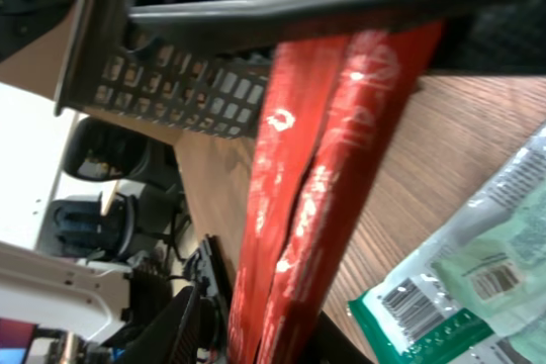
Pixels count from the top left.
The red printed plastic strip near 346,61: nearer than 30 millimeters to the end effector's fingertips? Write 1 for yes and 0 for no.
0
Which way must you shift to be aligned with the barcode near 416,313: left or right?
Right
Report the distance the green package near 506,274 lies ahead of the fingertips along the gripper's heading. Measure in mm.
Approximately 73 millimeters
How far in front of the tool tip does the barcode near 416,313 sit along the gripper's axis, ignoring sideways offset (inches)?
Approximately 4.1 inches
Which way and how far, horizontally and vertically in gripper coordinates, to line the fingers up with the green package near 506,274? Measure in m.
0.147 meters to the right, 0.052 meters down
